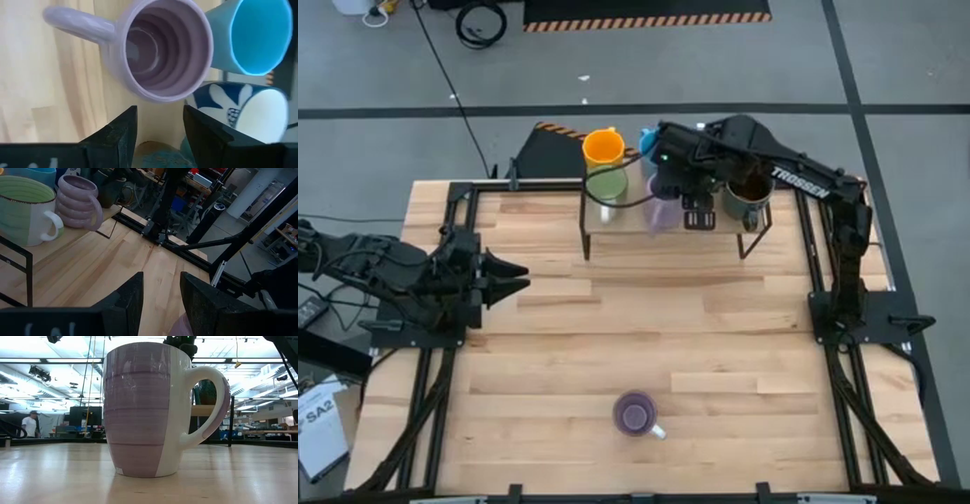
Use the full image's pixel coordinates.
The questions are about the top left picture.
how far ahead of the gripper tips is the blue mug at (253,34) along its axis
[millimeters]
Approx. 104 mm.
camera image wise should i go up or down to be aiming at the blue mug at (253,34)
Up.
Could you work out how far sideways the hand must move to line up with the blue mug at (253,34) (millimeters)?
Right: 123 mm.
